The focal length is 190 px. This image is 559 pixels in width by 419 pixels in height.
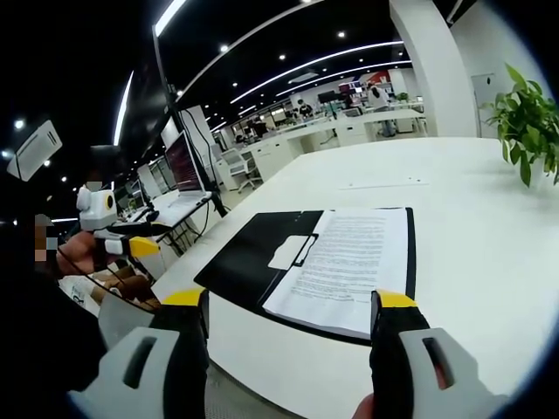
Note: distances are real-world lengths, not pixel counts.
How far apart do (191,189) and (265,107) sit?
5652mm

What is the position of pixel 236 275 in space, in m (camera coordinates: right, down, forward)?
(-0.116, 0.142, 0.398)

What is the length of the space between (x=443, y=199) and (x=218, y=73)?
473.2 centimetres

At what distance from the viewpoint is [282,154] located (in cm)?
272.5

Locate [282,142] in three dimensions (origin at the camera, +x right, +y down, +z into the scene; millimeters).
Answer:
(-60, -1087, 2679)

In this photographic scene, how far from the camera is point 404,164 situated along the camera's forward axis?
0.574 metres

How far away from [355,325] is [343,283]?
8.1 cm

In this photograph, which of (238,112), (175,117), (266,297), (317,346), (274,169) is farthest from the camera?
(238,112)

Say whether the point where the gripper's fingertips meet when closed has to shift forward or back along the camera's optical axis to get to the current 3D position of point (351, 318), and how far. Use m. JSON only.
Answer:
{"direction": "forward", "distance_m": 0.084}

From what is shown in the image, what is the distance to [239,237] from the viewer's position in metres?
0.544

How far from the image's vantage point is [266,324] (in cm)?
26.3

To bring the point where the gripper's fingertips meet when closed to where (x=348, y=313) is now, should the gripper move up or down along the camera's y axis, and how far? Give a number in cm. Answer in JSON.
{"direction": "down", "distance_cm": 7.7}

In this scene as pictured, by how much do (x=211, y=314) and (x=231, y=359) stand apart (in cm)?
11.8

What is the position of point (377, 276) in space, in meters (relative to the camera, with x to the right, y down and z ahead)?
(0.144, 0.099, 0.254)

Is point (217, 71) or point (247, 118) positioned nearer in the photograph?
point (217, 71)

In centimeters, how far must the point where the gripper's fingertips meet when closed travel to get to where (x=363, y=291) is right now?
17.0

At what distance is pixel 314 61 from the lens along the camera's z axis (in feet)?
12.065

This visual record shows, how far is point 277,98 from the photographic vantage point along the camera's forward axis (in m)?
5.205

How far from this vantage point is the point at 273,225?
53.3 centimetres

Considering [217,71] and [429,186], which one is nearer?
[429,186]

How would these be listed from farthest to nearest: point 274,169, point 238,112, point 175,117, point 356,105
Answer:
point 238,112, point 356,105, point 274,169, point 175,117

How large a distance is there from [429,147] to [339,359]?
0.921 m

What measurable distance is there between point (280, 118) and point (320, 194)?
564.2cm

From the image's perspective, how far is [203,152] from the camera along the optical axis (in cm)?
400.2

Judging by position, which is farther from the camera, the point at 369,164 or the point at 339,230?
the point at 369,164

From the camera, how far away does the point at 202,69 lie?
8.243 ft

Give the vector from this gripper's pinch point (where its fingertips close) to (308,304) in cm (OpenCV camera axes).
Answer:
(3.0, 7.8, 13.5)
